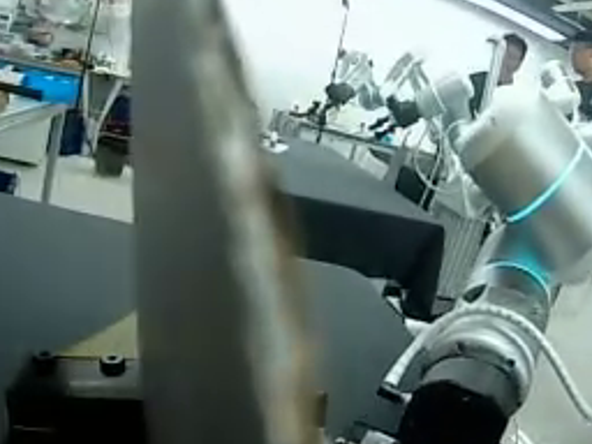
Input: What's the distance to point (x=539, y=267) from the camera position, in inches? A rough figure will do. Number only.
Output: 17
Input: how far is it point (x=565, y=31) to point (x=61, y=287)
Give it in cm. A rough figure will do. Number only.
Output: 657
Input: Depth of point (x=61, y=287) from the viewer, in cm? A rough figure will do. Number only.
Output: 49
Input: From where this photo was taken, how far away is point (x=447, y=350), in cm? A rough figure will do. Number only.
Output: 36
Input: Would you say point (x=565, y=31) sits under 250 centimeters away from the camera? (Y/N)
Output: N
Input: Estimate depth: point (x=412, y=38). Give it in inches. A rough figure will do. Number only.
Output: 195
